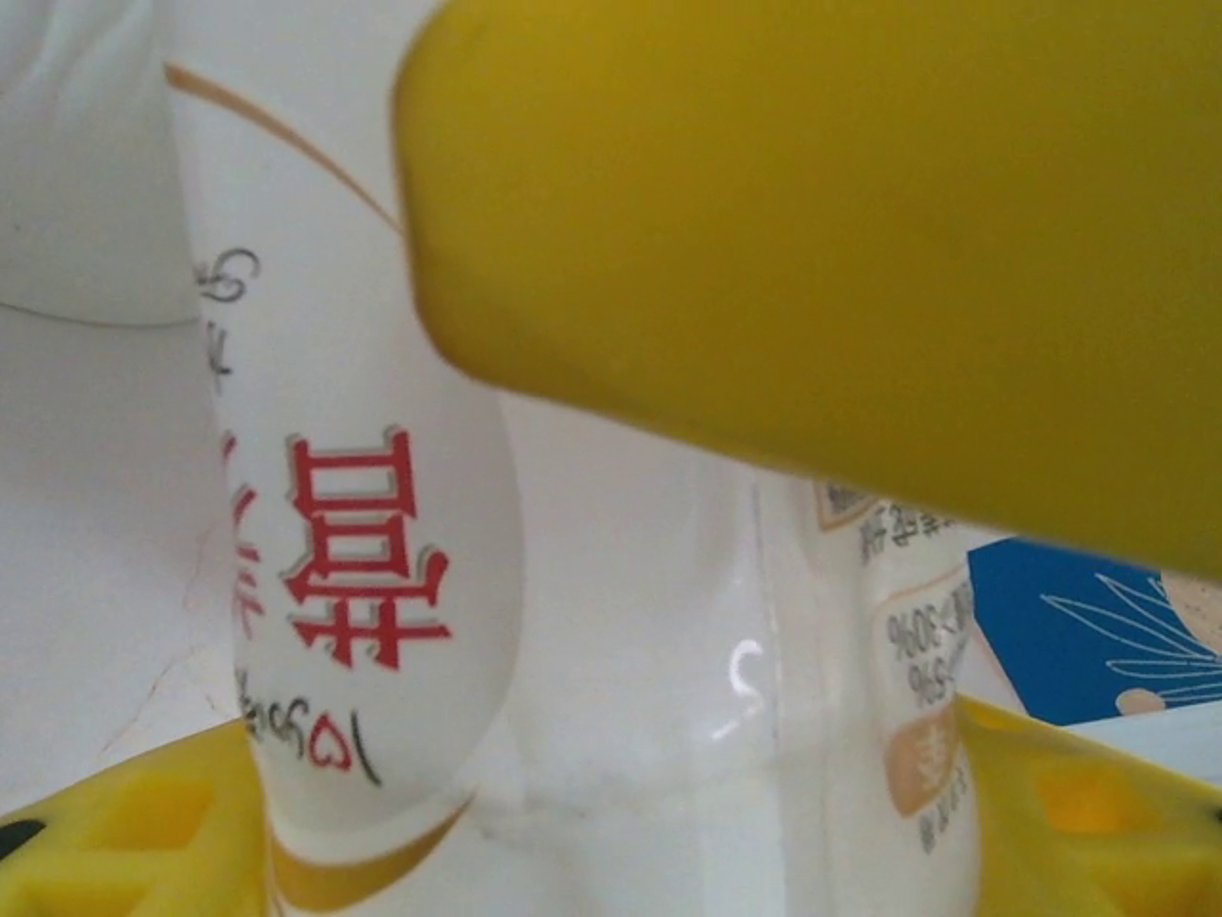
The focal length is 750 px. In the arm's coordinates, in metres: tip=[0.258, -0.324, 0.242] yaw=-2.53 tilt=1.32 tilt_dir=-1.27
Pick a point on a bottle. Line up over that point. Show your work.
Bottle: pixel (363, 574)
Going straight down, the gripper lands at: (624, 736)
Gap right in the image ≈ -0.046 m
Gap up in the image ≈ -0.005 m (as if seen from straight overhead; perspective puts the point's pixel above the landing spot)
Image right, in the arm's axes = (cos(yaw), sin(yaw)) = (cos(-2.53), sin(-2.53)) = (-0.819, -0.574)
Image up, in the arm's axes = (-sin(yaw), cos(yaw)) = (0.574, -0.819)
Move = gap right * image right + gap up * image up = -0.046 * (-0.819, -0.574) + (-0.005) * (0.574, -0.819) = (0.035, 0.030) m
Target = tip + move = (0.258, -0.324) + (0.035, 0.030) = (0.293, -0.294) m
Distance to move = sqrt(0.035^2 + 0.030^2) = 0.046 m
Lined up already (within 0.02 m)? 0.046 >= 0.02, so no
